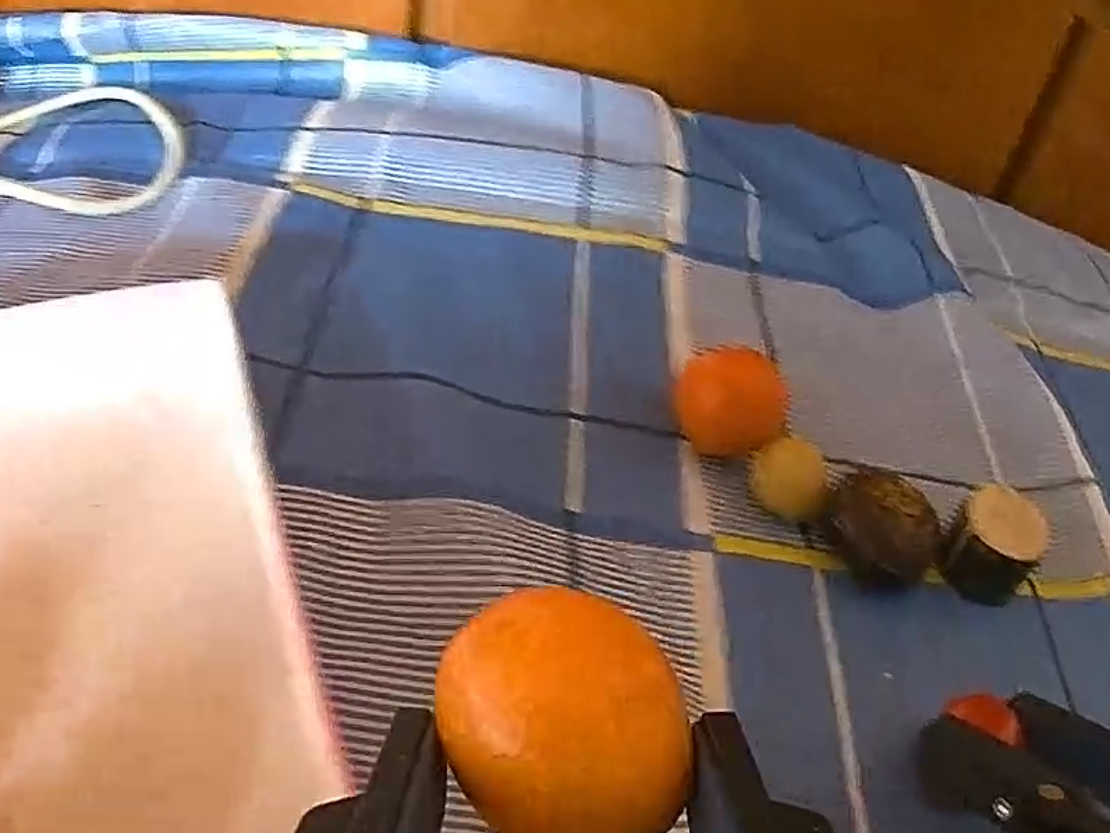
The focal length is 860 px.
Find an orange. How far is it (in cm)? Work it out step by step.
Location: (564, 729)
Edge pixels: (452, 765), (677, 689)
Size in pixels = √((677 − 452)² + (765 − 689)²) = 237 px
Actual size ≈ 3.1 cm
Distance = focal length × actual size ÷ size in pixels = 860 × 3.1 ÷ 237 = 11.2 cm
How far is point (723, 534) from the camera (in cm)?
26.6
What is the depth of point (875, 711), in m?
0.231
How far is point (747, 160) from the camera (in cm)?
41.5
